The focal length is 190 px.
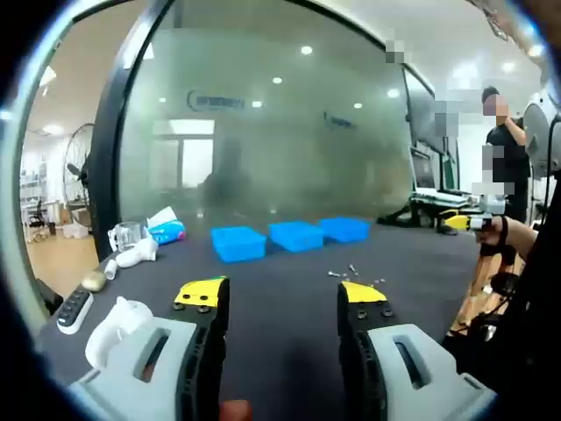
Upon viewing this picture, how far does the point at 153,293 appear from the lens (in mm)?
241

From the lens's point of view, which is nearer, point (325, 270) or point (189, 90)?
point (325, 270)

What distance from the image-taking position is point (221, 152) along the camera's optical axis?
0.666 meters

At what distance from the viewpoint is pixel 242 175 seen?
712mm

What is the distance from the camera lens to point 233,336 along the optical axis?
18.3cm

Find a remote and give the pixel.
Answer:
(74, 307)

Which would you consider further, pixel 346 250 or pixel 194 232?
pixel 194 232

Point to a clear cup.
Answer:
[127,235]

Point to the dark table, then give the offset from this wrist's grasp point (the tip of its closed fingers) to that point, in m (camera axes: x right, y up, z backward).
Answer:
(280, 351), offset (-0.003, -0.116, -0.038)

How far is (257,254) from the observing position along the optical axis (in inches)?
17.87

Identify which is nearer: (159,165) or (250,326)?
(250,326)

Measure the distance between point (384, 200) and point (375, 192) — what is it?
11.1 centimetres

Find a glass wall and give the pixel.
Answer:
[280,140]

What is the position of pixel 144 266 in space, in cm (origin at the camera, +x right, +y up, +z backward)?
(-34.6, -15.0, -33.6)

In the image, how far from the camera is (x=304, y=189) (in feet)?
2.738

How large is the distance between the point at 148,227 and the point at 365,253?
0.675 metres

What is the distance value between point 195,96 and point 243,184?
0.425 meters

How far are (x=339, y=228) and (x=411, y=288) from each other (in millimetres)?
347

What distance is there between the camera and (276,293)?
29.7 centimetres

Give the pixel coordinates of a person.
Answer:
[504,140]

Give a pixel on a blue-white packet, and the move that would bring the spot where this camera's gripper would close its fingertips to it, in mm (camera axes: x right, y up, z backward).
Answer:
(166, 231), offset (-383, -35, -384)

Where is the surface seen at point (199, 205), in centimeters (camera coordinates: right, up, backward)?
(-32.9, -0.3, -65.2)

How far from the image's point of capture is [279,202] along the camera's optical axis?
789 mm
